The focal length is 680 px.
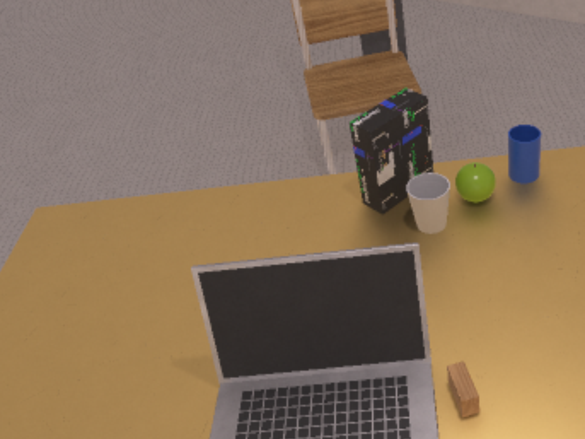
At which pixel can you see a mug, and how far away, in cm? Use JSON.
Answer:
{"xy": [524, 152], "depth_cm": 133.8}

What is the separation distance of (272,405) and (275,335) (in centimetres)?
10.7

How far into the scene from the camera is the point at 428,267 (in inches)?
49.75

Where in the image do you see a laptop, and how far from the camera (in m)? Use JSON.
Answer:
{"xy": [319, 386], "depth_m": 1.100}

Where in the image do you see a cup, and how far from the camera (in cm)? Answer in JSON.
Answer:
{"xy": [434, 209], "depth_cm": 127.9}

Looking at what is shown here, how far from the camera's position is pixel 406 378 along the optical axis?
1075 mm

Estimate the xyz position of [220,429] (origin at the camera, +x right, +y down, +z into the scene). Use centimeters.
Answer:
(-10.6, 31.9, 108.4)

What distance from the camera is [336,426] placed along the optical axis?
1.04 metres

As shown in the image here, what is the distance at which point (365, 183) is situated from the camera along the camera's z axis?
1.39 m

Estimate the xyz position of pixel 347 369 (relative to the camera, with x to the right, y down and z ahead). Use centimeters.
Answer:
(8.9, 24.2, 111.2)

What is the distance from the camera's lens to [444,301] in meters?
1.19

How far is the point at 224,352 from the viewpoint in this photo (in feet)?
3.69

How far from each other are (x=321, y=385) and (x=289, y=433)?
0.09 m

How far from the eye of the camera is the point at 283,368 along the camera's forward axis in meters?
1.12

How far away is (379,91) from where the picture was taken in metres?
2.69

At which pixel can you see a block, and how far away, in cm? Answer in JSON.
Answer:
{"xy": [463, 388], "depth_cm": 100.4}
